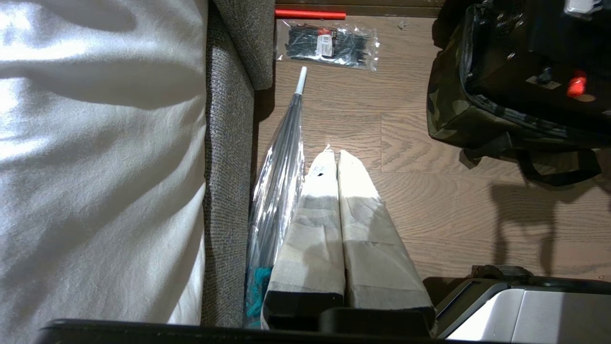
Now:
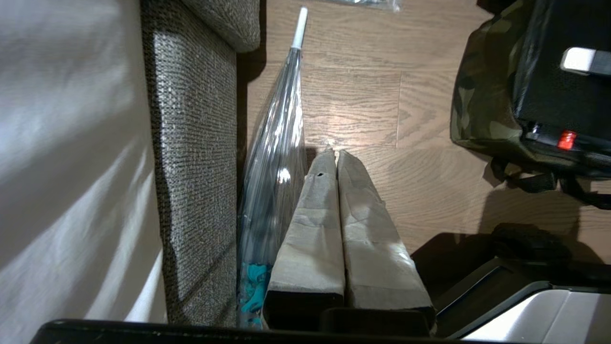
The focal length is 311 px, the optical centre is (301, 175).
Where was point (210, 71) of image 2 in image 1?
[240, 87]
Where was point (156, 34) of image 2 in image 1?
[214, 48]
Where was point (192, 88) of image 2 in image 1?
[230, 88]
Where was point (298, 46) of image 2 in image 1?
[299, 92]
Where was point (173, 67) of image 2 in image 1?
[221, 69]
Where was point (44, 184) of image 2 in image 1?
[167, 82]
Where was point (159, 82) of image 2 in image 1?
[213, 76]
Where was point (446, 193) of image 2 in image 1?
[428, 209]
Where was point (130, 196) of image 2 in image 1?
[195, 127]
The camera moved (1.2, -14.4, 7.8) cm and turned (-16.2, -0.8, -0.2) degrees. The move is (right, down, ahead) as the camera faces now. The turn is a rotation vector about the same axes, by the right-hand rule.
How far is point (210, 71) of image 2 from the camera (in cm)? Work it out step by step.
Same point in image 1: (240, 87)
Lens distortion: small
Without the rotation = (240, 87) rotated by (16.2, 0.8, 0.2) degrees = (237, -19)
Shift in y = -19 - 71 = -90 px
Pixels from centre = -19 - 175 = -194 px
Depth = (focal length × move down - pixels from centre × move ahead) / shift = (311 × (-14.4) - (-194) × 7.8) / (-90) = (-4478.4 - (-1513.2)) / (-90) = -2965.2 / (-90) = 32.9 cm
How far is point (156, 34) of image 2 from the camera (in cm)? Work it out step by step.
Same point in image 1: (214, 48)
Lens distortion: small
Without the rotation = (214, 48) rotated by (16.2, 0.8, 0.2) degrees = (204, -71)
Shift in y = -71 - 34 = -105 px
Pixels from centre = -71 - 175 = -246 px
Depth = (focal length × move down - pixels from centre × move ahead) / shift = (311 × (-14.4) - (-246) × 7.8) / (-105) = (-4478.4 - (-1918.8)) / (-105) = -2559.6 / (-105) = 24.4 cm
